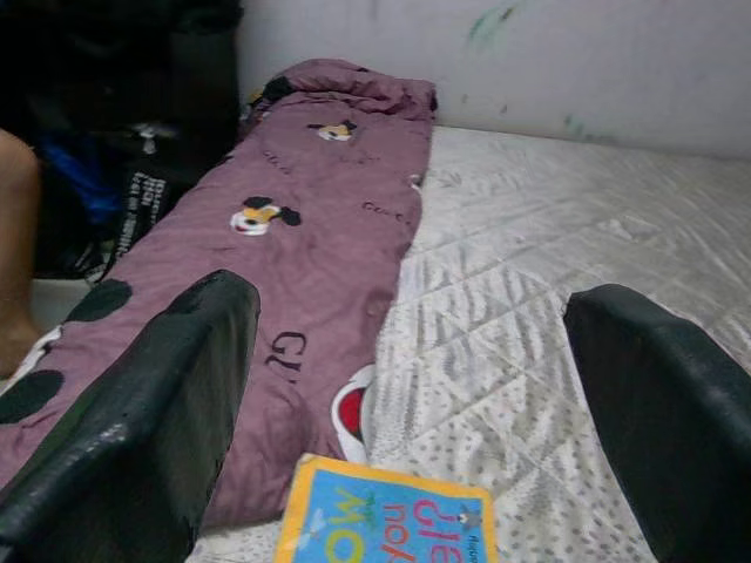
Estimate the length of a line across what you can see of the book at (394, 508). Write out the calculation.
Actual size ≈ 18.9 cm
Endpoints: (286, 508), (492, 508)
Size in the image = 492 − 286 = 206 px
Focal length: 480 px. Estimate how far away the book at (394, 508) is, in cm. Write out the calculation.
Distance from the camera = focal length × actual size / size in the image = 480 × 18.9 / 206 = 44.0 cm
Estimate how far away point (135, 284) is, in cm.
66.1
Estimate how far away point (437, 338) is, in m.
0.647
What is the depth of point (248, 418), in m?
0.445
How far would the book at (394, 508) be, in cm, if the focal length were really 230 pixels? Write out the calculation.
Distance from the camera = focal length × actual size / size in the image = 230 × 18.9 / 206 = 21.1 cm
